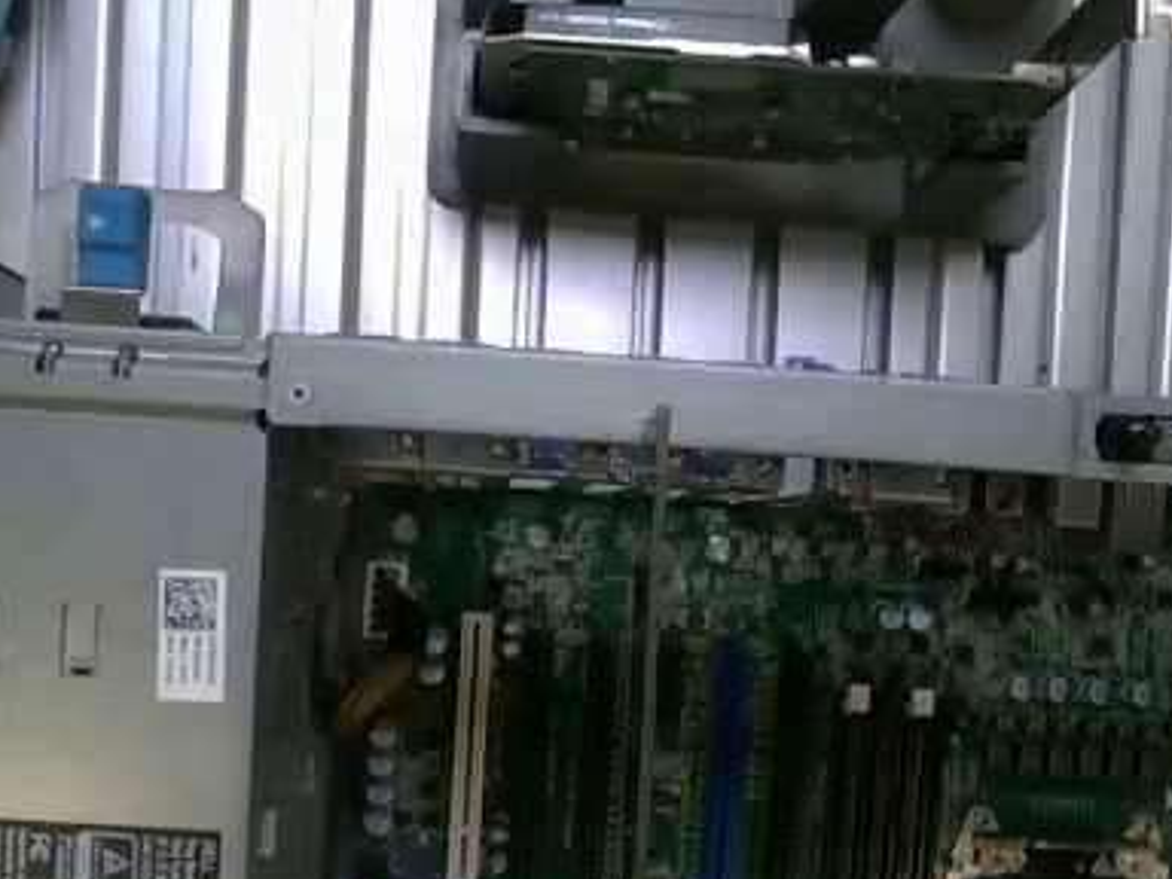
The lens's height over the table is 40.0 centimeters.
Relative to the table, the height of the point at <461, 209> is 0.0 centimeters.
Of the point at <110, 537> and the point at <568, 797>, the point at <110, 537> is higher.
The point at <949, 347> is 0.0 centimeters above the table.
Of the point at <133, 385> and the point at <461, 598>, the point at <133, 385> is higher.
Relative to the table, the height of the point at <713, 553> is 1.9 centimeters.
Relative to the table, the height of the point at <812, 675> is 2.2 centimeters.
